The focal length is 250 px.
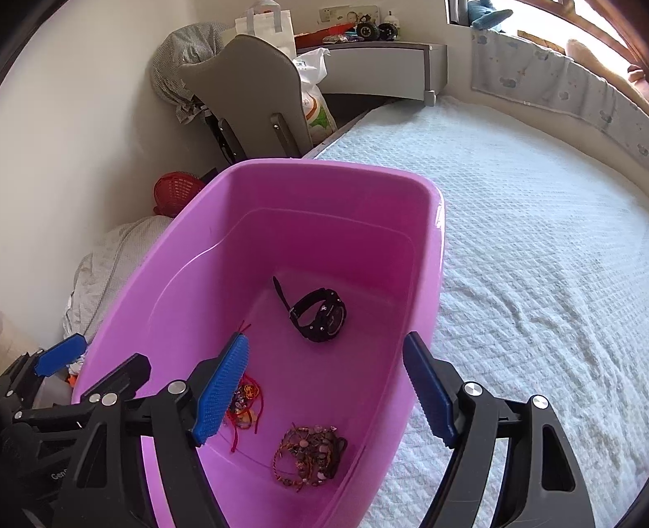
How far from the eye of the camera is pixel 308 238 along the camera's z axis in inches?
12.94

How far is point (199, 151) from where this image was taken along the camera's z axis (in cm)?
106.6

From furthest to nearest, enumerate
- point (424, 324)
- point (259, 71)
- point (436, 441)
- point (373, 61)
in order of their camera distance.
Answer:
point (373, 61) > point (259, 71) > point (436, 441) > point (424, 324)

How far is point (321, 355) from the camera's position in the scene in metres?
0.312

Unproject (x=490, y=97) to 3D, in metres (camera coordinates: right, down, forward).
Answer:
(0.723, -0.746, 0.752)

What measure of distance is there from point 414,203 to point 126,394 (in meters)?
0.258

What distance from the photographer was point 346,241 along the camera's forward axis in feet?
1.011

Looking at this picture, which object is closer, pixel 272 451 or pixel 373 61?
pixel 272 451

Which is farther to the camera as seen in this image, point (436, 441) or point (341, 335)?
point (341, 335)

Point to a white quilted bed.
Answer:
(551, 243)

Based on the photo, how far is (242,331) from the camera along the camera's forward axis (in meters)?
0.347

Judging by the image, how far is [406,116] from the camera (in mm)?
709

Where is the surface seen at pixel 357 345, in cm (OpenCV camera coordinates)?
(4.3, 10.4, 31.4)

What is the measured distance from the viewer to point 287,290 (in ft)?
1.247

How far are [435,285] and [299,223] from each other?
206 millimetres

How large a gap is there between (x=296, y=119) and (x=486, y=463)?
0.775 meters

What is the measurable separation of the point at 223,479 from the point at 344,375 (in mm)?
217

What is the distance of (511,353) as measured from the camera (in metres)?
0.262
